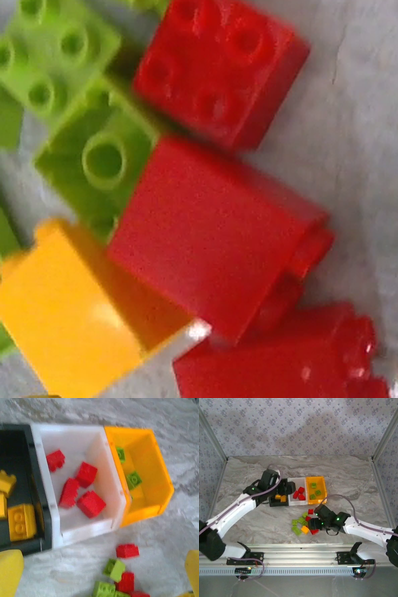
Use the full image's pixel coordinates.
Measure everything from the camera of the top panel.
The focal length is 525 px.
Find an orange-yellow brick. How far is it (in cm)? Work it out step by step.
Position in the image: (84, 313)
Opposite edges: (22, 254), (133, 369)
Size in pixels = √((133 − 22)² + (369 − 254)²) = 160 px
Actual size ≈ 4.0 cm
Depth = focal length × actual size / size in pixels = 525 × 4.0 / 160 = 13.1 cm
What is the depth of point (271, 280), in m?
0.111
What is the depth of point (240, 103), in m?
0.120
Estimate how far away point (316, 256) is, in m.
0.115
